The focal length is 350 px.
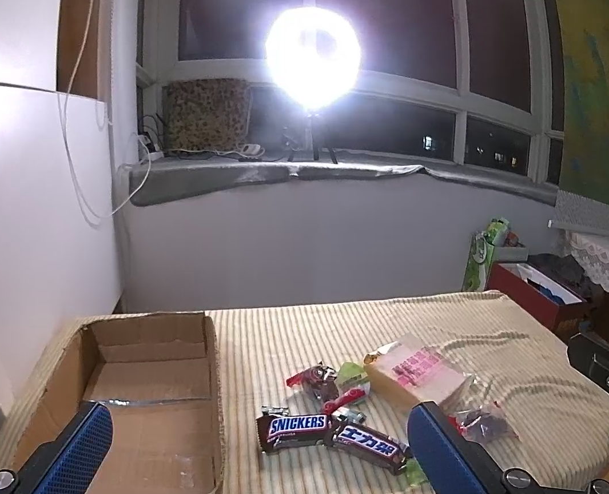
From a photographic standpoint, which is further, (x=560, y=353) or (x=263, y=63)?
(x=263, y=63)

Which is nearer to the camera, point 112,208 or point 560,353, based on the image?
point 560,353

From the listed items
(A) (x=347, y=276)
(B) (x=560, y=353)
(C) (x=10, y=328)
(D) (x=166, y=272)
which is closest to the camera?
(C) (x=10, y=328)

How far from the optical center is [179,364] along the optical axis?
38.4 cm

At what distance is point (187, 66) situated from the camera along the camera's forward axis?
135.3 cm

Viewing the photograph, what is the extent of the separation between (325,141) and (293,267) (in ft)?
2.893

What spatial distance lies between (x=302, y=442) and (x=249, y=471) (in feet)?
0.185

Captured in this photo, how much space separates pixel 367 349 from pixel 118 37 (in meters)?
0.950

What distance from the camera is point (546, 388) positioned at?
0.361m

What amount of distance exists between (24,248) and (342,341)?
46.2cm

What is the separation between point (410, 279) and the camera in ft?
3.565

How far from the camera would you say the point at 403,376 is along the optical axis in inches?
13.69

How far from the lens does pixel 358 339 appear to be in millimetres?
472

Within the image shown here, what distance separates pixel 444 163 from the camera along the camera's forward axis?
1763 millimetres

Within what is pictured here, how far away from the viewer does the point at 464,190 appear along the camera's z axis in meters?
1.031

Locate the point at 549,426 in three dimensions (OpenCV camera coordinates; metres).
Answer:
(0.300, 0.190, 0.300)

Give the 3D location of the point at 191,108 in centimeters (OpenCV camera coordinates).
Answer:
(-46.3, -61.4, 138.2)

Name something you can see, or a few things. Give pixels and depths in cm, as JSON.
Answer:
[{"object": "wrapped bread pack", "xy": [416, 374], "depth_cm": 34.9}, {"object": "empty cardboard box", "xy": [147, 420], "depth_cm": 29.2}]
